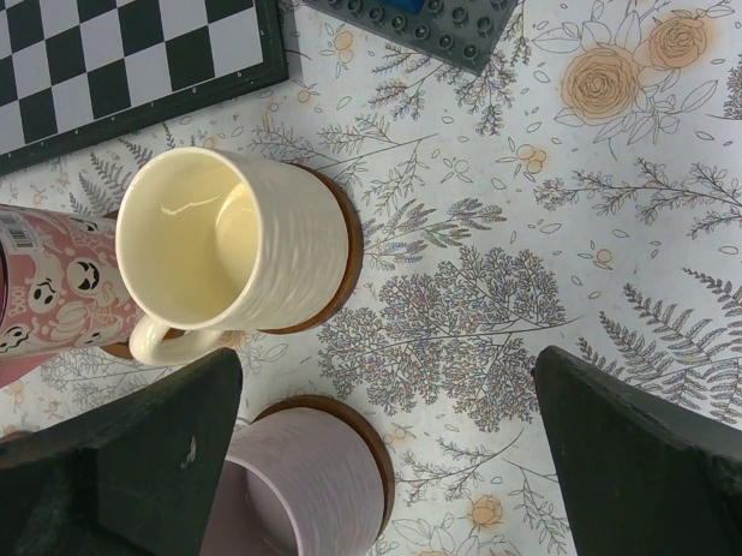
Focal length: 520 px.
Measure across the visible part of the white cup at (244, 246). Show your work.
Actual size ≈ 12.1 cm
Edge pixels: (119, 265), (346, 231)
Size in pixels = √((346 - 119)² + (265 - 231)²) = 230 px
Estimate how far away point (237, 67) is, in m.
0.328
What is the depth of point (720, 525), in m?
0.066
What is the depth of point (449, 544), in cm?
31.1
